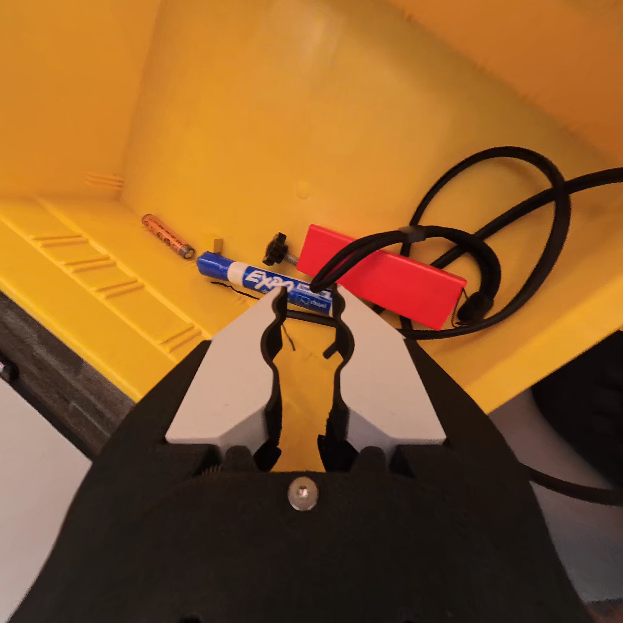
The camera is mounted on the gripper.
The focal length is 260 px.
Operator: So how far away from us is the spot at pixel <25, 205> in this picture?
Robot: Roughly 15.8 cm.
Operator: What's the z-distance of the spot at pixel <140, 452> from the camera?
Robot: Roughly 6.1 cm.
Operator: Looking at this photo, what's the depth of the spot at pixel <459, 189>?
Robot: Roughly 13.9 cm.
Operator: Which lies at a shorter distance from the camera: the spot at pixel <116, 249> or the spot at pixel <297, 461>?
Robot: The spot at pixel <297, 461>.
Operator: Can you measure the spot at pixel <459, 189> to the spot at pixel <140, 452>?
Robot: Roughly 17.3 cm.
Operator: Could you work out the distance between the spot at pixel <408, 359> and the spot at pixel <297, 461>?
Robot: Roughly 8.9 cm.
